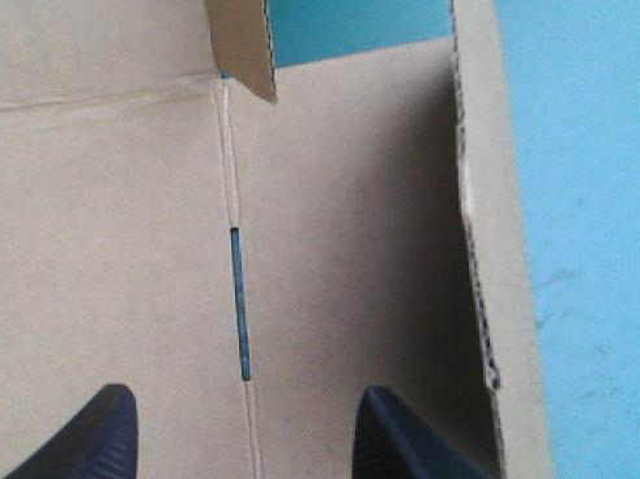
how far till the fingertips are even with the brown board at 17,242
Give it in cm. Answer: 15.1 cm
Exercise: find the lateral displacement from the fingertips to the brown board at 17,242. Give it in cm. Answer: left by 9.3 cm
